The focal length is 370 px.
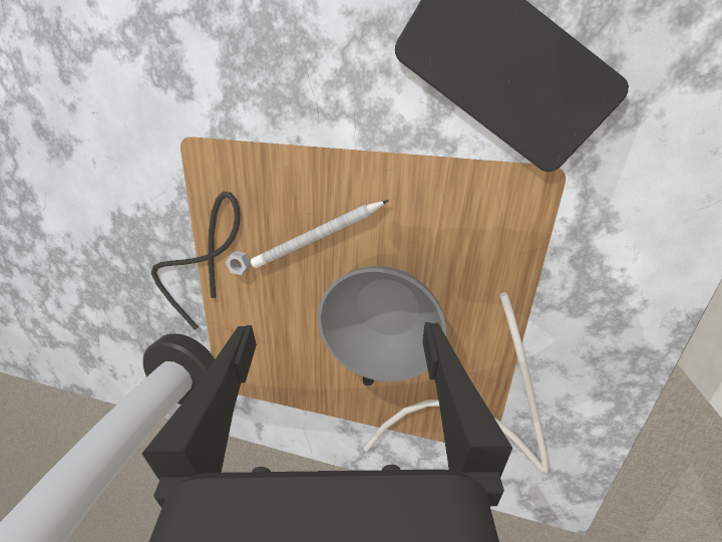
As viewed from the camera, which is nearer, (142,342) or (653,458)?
(142,342)

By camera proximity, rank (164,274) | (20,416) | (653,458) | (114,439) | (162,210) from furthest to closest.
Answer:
(20,416) > (653,458) > (164,274) > (162,210) > (114,439)

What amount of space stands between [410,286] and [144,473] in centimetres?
207.0

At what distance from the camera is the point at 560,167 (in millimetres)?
261

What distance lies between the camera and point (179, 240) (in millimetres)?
376

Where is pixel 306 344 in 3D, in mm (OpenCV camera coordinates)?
(-57, 76, 388)

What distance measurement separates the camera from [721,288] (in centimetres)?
63.5

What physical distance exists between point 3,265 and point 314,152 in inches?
17.08

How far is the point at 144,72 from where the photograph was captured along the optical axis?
12.40 inches

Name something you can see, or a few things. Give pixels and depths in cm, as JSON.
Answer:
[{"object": "bowl", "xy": [378, 322], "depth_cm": 35.1}, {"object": "pen", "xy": [317, 233], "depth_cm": 32.3}, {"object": "phone", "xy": [512, 73], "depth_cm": 24.5}, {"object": "nut", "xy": [234, 264], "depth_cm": 36.5}]

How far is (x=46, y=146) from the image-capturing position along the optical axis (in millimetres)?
370

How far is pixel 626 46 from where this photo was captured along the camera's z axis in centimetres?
23.2

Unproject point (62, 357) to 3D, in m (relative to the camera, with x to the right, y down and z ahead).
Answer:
(-0.398, 0.116, 0.501)

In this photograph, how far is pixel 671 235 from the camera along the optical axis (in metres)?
0.267

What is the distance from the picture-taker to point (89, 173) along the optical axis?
0.370 m

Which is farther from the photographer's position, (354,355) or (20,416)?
(20,416)

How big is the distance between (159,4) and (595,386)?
475mm

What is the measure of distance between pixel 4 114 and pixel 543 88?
0.485m
